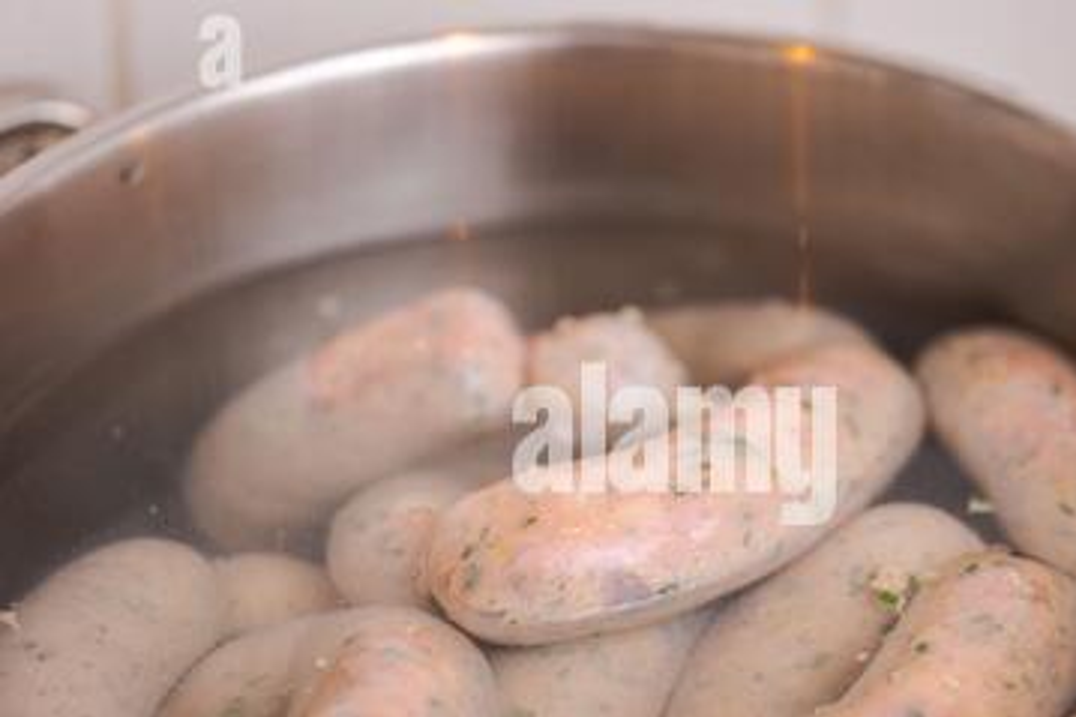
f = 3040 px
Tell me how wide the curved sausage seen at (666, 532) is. 0.033 meters.
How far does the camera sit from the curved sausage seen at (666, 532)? 0.619 meters.
